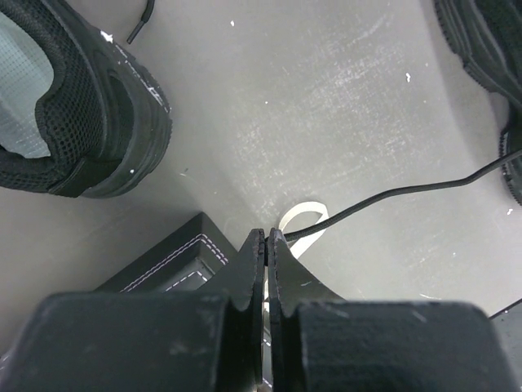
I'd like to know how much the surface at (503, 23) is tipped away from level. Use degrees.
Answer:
76
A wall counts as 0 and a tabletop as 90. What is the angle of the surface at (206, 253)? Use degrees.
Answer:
3
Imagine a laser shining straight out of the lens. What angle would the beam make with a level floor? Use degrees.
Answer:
70
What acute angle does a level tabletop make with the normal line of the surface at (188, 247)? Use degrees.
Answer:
1
